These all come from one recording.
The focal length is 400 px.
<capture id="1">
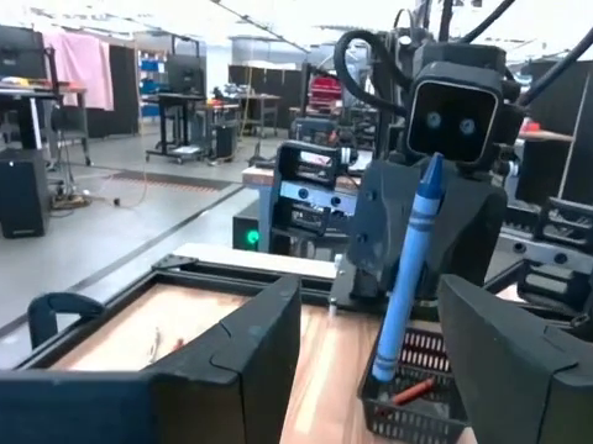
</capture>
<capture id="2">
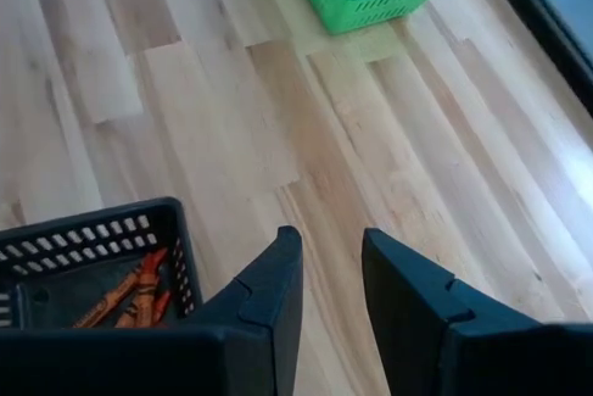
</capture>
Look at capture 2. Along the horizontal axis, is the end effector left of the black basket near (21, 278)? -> No.
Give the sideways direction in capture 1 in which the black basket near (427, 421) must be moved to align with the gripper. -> left
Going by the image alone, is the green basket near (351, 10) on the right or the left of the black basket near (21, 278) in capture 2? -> right
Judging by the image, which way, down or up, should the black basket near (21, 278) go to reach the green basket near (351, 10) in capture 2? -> up
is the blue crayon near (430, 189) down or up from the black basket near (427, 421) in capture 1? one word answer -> up
